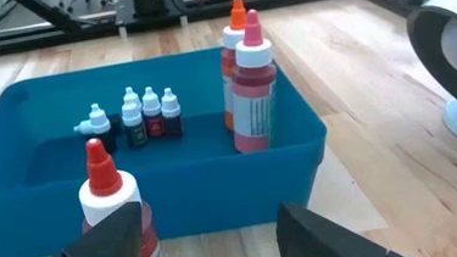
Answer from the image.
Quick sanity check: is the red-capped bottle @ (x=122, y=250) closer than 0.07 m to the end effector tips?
yes
